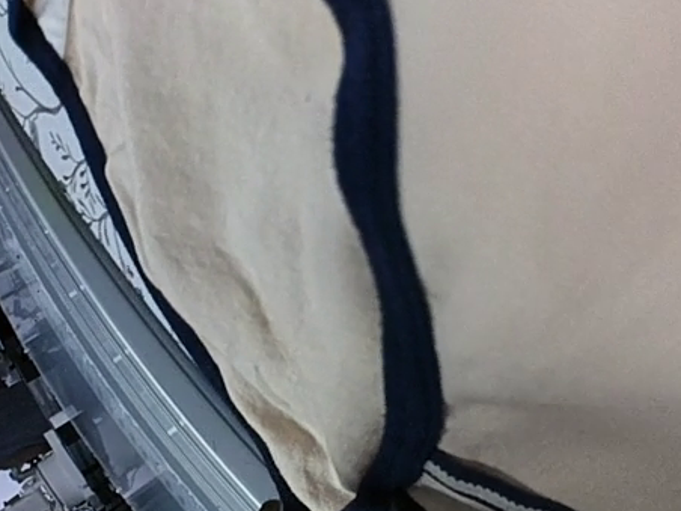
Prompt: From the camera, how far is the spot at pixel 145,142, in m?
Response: 0.093m

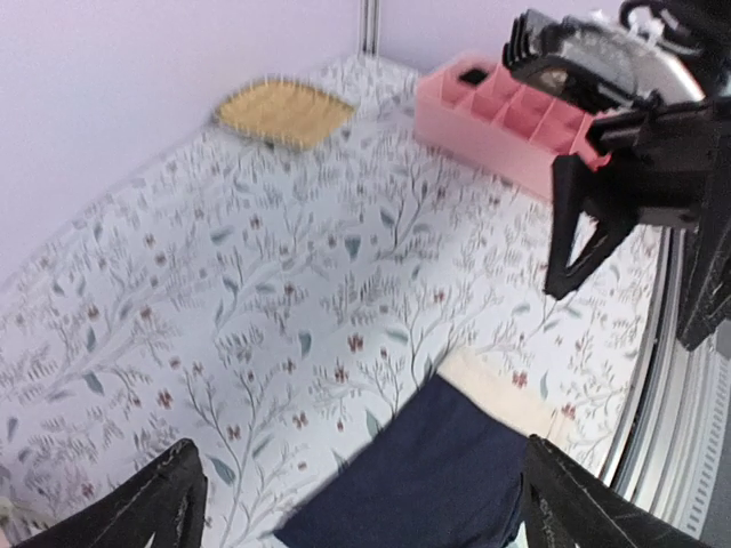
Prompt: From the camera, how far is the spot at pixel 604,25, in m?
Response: 0.113m

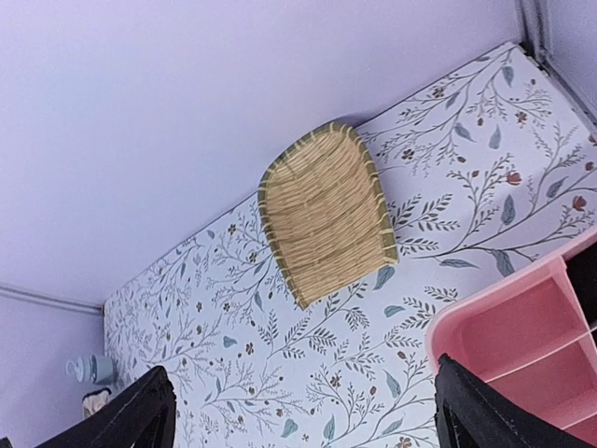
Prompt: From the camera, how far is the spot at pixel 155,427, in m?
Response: 0.080m

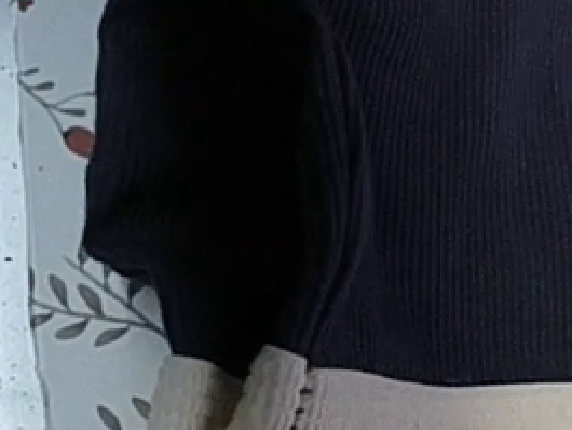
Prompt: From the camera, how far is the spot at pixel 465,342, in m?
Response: 0.148m

